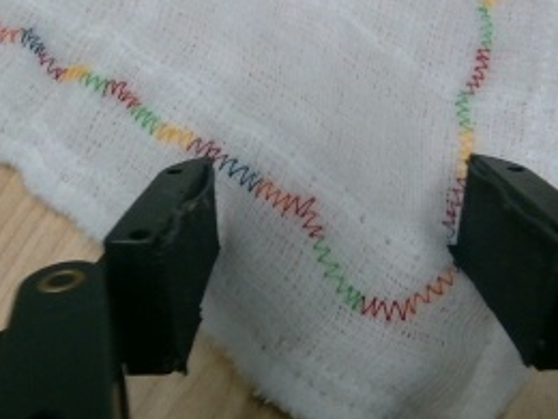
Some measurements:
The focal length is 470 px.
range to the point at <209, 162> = 9.6 cm
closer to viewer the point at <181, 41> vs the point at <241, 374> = The point at <241, 374>
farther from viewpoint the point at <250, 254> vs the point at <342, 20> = The point at <342, 20>
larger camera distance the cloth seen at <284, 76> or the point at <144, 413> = The cloth seen at <284, 76>
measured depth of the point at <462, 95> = 11.9 cm
